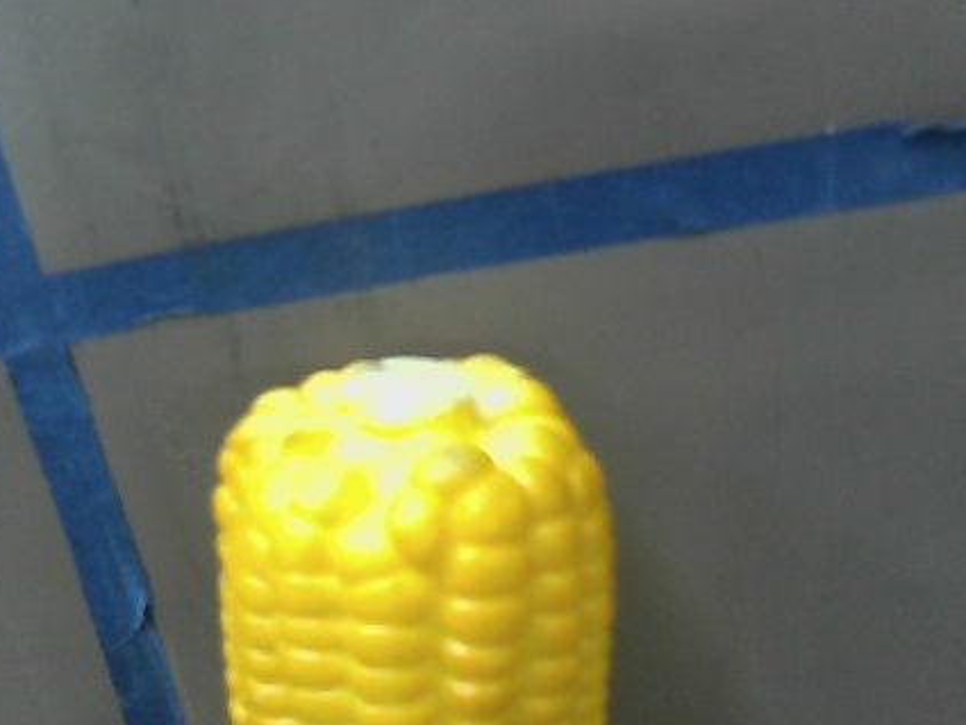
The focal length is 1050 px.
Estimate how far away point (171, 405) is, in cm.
15.4
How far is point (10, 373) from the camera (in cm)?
15.5
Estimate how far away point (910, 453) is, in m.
0.148
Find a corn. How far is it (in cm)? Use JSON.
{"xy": [414, 510], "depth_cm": 10.9}
